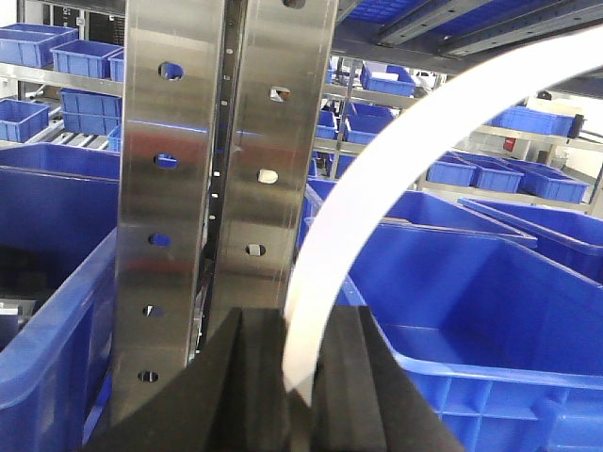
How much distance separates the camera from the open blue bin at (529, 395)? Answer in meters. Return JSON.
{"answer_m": 0.303}
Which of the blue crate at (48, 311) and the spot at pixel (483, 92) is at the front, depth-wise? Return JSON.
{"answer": "spot at pixel (483, 92)"}
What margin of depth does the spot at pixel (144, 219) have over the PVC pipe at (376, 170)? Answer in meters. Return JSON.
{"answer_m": 0.171}
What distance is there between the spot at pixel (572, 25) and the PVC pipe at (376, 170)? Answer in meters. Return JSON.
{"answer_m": 0.824}
